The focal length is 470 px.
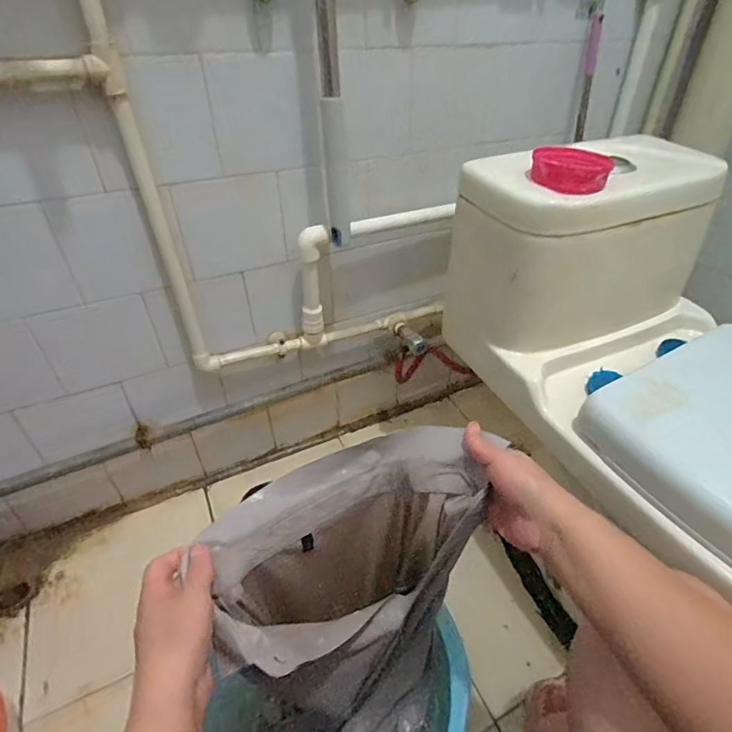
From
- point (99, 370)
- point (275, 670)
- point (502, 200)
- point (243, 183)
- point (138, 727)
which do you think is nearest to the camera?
point (138, 727)

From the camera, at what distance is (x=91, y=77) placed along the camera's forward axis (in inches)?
20.97

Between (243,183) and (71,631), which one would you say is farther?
(71,631)

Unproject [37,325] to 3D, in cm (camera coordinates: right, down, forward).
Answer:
(-46.1, -5.9, 69.7)

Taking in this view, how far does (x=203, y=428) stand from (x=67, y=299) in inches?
13.37

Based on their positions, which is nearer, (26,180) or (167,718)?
(167,718)

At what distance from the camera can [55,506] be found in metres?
0.91

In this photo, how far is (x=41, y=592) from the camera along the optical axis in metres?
0.85

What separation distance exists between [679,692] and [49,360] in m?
0.83

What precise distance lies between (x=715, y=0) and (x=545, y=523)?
104.0cm

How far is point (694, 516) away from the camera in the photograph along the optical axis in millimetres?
449

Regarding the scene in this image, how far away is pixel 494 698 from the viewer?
754 mm

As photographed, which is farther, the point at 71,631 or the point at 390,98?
the point at 71,631

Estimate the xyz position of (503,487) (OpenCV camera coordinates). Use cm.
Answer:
(11.7, 10.1, 39.2)

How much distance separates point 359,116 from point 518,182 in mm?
290

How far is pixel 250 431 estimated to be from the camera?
100.3 centimetres

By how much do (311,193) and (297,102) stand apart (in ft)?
0.43

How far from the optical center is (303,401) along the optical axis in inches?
40.11

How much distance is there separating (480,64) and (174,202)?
0.54 meters

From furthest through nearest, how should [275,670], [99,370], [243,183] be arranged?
1. [99,370]
2. [243,183]
3. [275,670]

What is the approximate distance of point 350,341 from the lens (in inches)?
38.26

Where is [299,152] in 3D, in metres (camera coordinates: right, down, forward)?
(-0.097, -0.322, 0.704)

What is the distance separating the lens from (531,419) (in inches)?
24.48
